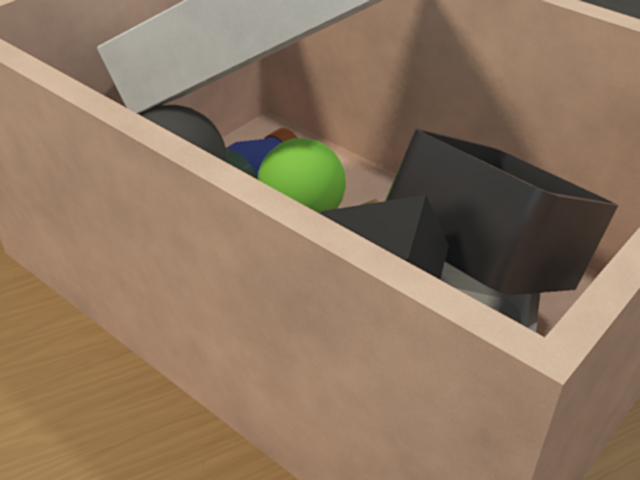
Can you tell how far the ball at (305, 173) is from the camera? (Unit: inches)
Somewhere near 19.0 inches.
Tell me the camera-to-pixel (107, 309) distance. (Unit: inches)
Roughly 18.6 inches.
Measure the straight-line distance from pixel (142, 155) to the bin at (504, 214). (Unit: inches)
I get 6.6 inches.
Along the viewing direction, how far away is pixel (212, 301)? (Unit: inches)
14.8 inches.
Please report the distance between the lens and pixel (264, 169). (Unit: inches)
19.6 inches or so.
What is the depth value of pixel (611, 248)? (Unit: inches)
That's 20.2 inches.
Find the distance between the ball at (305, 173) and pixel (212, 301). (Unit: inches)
5.3 inches or so.
